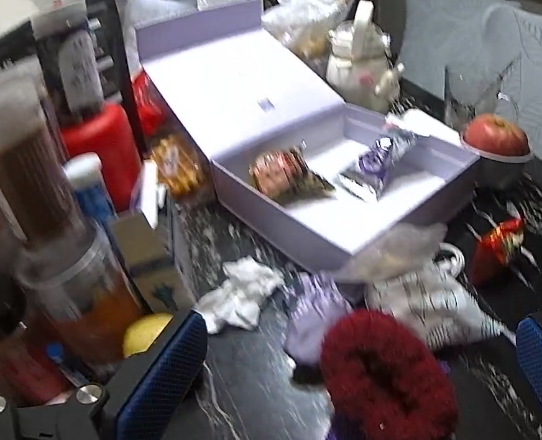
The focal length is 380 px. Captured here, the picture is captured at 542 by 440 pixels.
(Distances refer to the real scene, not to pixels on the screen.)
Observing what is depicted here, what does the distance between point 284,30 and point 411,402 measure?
57.6 cm

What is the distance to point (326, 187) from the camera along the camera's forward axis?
0.440 metres

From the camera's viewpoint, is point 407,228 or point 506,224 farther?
point 506,224

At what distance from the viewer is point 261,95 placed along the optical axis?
0.505m

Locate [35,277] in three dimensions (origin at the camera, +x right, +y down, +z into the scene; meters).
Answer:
(-0.177, 0.043, 0.240)

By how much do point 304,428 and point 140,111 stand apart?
0.462 metres

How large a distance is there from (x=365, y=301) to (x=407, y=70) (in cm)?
96.9

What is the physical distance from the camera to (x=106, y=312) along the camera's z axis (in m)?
0.270

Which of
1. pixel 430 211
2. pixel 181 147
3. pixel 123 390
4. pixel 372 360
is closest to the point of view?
pixel 123 390

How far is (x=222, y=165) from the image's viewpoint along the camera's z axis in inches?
17.53

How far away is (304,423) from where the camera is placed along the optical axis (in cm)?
24.5

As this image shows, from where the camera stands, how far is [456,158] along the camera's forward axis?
41.0 cm

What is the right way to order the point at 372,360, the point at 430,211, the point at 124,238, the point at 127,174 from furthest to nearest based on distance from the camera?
the point at 127,174
the point at 430,211
the point at 124,238
the point at 372,360

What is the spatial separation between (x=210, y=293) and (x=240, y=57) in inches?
14.66

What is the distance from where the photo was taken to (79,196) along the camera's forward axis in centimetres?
28.3

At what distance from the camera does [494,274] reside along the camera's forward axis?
314 millimetres

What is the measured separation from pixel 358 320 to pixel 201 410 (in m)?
0.143

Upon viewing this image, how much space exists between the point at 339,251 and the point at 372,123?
0.874 ft

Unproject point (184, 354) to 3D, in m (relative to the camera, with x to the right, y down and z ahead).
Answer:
(-0.026, 0.038, 0.104)

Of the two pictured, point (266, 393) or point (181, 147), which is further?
point (181, 147)

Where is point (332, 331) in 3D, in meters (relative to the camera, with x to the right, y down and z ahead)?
(0.037, 0.071, 0.233)

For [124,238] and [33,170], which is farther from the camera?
[124,238]

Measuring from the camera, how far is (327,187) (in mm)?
440
